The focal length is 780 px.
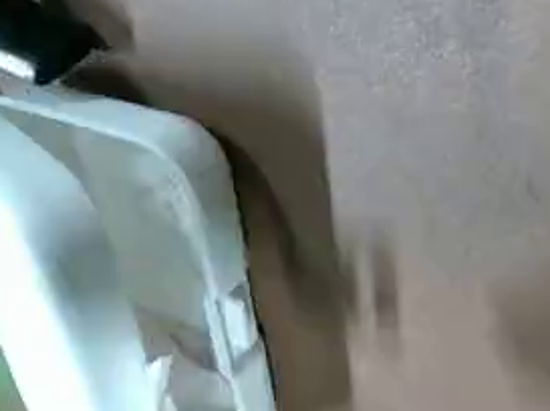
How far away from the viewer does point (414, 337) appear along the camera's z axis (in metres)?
0.181

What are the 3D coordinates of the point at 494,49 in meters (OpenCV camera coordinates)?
(0.038, -0.027, 0.131)

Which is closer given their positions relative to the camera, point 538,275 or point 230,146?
point 538,275

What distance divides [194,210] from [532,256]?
77 millimetres

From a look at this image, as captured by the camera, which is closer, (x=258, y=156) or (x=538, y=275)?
(x=538, y=275)

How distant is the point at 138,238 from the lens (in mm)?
204

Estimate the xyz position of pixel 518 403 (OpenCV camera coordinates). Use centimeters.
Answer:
(5.5, 4.5, 17.0)

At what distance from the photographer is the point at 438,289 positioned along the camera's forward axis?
168 millimetres

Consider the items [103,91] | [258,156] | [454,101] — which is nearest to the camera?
[454,101]

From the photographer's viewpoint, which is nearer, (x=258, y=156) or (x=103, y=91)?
(x=258, y=156)

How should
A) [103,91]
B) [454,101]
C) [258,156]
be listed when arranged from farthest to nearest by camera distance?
[103,91] → [258,156] → [454,101]

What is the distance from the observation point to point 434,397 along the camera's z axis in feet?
0.617

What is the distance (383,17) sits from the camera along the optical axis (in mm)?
142

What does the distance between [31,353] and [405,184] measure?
10.6cm

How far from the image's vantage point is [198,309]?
0.202 metres

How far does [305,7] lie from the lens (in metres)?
0.153

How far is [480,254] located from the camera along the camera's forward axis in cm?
15.6

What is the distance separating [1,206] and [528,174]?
0.110m

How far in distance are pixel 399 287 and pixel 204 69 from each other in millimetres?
67

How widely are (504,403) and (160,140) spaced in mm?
98

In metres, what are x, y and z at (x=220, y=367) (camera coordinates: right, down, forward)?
(-0.014, 0.043, 0.212)

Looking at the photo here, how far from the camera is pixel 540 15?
0.122m

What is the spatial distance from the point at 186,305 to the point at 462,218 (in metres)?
0.082
